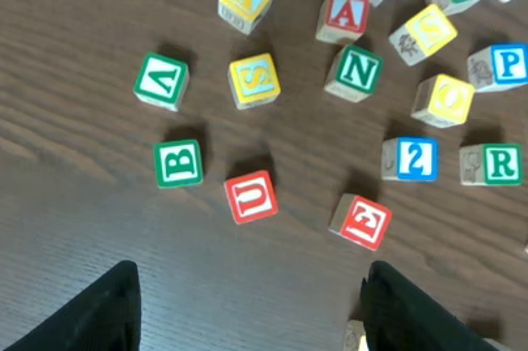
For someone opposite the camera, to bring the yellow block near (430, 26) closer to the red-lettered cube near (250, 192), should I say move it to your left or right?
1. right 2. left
1.
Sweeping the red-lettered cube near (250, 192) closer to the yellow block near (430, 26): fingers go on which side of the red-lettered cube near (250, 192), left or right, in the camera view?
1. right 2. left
2.
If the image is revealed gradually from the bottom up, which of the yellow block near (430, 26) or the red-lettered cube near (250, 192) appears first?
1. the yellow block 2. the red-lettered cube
2.
